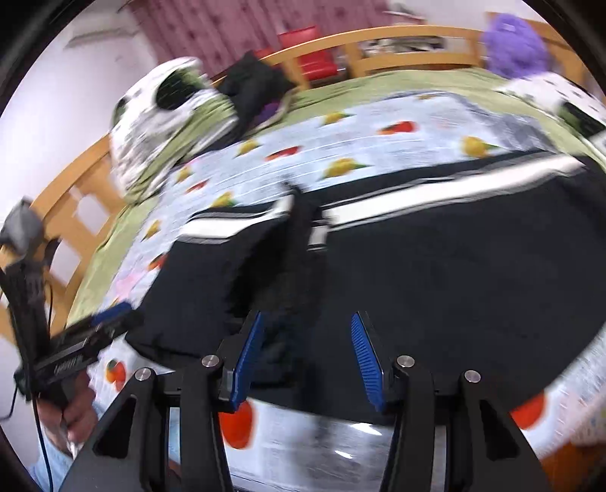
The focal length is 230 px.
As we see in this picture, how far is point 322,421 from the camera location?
0.15 m

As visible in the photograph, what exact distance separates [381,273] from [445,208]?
10.7 cm

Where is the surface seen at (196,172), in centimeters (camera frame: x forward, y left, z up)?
(62.6, 34.2, 26.2)

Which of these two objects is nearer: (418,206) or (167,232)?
(418,206)

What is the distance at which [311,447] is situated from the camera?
14.1 cm

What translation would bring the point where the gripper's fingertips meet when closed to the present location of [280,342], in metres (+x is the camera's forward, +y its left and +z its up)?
(0.061, 0.024, -0.036)

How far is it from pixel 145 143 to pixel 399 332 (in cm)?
95.3

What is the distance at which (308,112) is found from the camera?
66.0 centimetres

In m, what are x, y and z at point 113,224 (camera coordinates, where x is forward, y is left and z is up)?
(0.765, 0.861, 0.150)

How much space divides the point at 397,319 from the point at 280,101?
838mm

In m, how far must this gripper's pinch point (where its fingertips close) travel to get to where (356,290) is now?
0.09

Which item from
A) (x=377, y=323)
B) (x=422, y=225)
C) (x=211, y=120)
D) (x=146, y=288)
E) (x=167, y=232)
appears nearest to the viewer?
(x=377, y=323)

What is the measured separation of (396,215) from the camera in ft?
0.78

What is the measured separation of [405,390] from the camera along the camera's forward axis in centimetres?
6.3

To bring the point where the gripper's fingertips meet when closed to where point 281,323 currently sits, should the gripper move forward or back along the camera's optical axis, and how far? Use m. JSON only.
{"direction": "forward", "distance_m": 0.069}

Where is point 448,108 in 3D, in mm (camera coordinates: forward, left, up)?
(361, -307, 327)

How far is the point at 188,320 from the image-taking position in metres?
0.23

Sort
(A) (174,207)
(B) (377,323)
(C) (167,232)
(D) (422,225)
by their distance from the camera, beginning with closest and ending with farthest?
(B) (377,323)
(D) (422,225)
(C) (167,232)
(A) (174,207)

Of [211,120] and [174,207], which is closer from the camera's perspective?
[174,207]

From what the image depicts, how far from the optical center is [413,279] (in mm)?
191

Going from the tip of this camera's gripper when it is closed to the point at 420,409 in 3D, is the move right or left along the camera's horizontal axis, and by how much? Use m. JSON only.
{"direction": "right", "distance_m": 0.032}

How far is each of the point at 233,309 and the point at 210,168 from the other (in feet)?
1.71

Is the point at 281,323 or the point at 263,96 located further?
the point at 263,96

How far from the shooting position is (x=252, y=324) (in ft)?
0.34

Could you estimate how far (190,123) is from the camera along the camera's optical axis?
23.74 inches

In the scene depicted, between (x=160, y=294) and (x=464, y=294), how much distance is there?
0.36m

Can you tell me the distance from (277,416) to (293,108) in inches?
35.83
